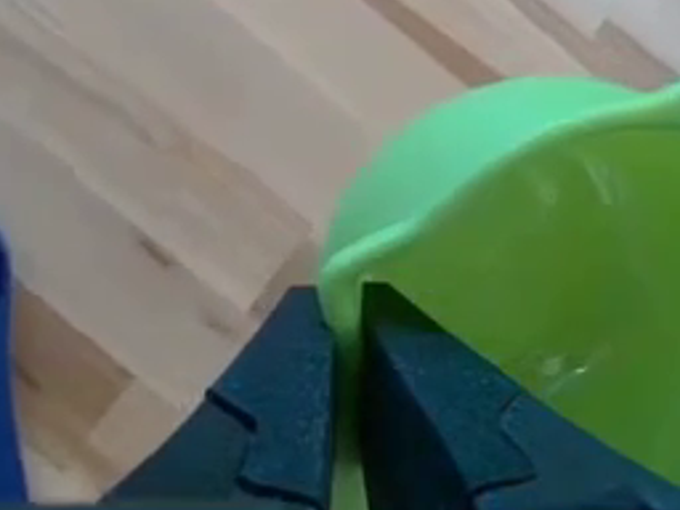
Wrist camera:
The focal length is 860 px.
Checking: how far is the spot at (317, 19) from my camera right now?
roughly 35.5 cm
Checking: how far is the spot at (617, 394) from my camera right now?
roughly 14.4 cm
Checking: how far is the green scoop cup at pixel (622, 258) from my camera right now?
roughly 13.8 cm
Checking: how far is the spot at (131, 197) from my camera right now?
roughly 32.9 cm
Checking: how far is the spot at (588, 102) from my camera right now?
roughly 11.1 cm
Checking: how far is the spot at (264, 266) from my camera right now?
roughly 34.2 cm
